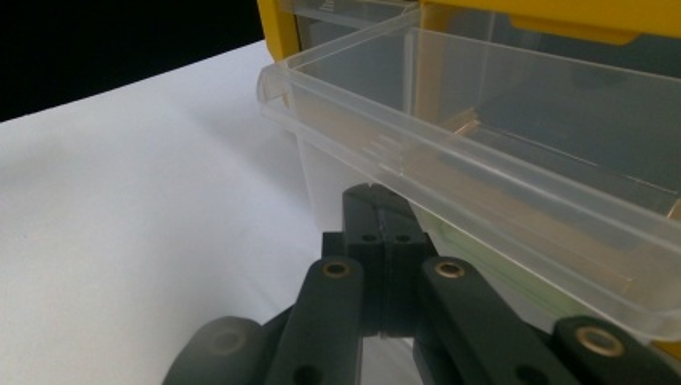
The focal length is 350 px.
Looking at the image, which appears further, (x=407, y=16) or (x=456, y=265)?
(x=407, y=16)

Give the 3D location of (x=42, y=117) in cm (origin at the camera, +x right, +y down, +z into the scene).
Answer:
(-30.4, -7.6, 35.4)

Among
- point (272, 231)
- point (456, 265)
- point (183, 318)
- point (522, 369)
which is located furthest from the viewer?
point (272, 231)

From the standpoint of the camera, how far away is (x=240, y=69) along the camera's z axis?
0.41 m

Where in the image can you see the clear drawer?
(482, 161)

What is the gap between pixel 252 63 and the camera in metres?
0.42

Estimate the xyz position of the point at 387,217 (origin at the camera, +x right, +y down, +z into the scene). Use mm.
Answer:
(12, 6, 87)

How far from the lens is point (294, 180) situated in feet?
0.78

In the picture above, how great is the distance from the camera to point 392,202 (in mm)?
94

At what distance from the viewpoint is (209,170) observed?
0.843ft

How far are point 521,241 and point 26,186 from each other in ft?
1.10

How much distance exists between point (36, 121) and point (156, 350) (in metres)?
0.33

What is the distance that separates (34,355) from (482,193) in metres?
0.20

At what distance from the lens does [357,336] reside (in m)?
0.05

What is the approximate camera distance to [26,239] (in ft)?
0.71

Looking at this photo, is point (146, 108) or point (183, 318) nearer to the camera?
point (183, 318)

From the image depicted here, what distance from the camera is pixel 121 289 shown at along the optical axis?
0.18 meters

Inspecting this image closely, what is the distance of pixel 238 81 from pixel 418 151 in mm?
350
